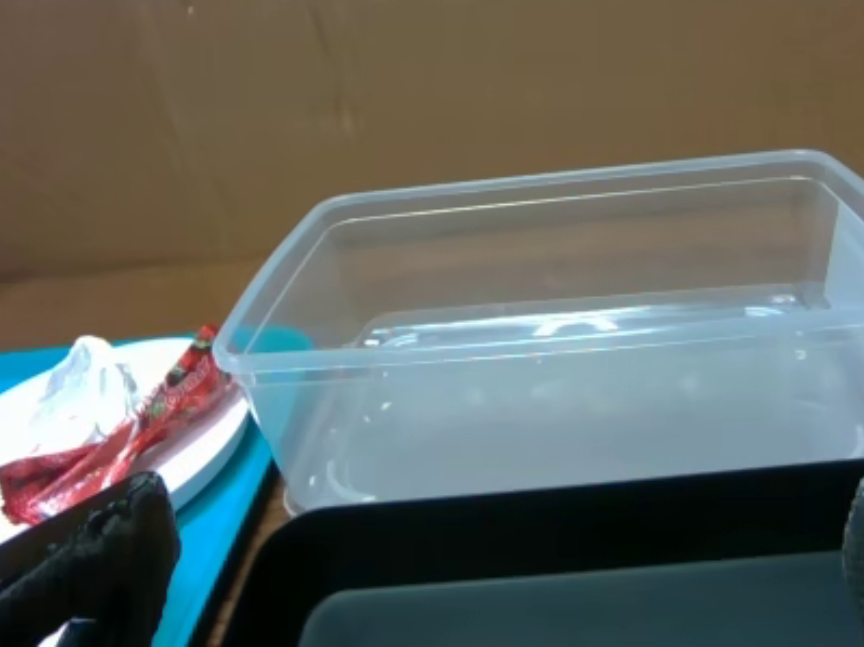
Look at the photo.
Looking down from my wrist, is the red wrapper off to my left? -> Yes
